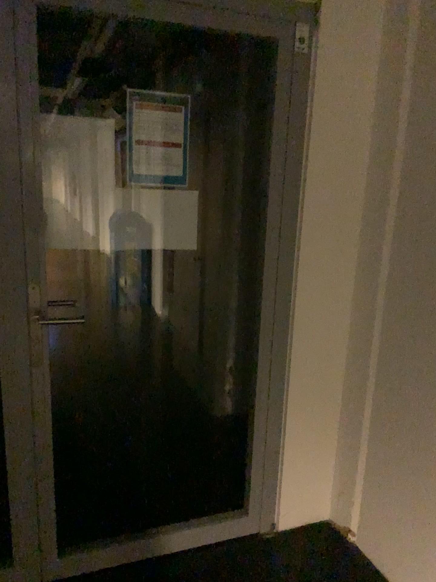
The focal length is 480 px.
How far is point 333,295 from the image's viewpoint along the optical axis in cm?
193

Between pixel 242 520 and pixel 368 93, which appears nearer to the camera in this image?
pixel 368 93

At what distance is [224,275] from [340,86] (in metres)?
1.43

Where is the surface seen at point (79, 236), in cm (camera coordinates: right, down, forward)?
(-46, -16, 162)

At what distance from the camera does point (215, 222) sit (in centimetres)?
289

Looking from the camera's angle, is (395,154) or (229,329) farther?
(229,329)

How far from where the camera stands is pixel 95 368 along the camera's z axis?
3801mm

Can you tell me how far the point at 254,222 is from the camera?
2834 mm

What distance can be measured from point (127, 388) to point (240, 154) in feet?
5.93

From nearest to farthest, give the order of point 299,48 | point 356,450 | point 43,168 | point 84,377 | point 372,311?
point 43,168
point 299,48
point 372,311
point 356,450
point 84,377

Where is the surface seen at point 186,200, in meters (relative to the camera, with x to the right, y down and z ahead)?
(-0.11, -0.30, 1.70)

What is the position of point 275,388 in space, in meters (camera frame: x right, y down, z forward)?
(0.23, 0.42, 1.95)

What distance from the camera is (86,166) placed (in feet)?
5.16

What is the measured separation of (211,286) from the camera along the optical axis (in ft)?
10.3

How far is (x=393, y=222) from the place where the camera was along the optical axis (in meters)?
1.78

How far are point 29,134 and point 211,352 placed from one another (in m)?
2.02

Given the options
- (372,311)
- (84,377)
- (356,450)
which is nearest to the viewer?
(372,311)

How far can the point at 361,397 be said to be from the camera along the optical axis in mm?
1961

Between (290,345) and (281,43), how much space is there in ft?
3.66

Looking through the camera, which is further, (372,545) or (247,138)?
(247,138)

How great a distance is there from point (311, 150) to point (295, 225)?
28cm

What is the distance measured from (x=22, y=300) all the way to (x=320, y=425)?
130 centimetres

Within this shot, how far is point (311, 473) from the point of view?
6.95 ft
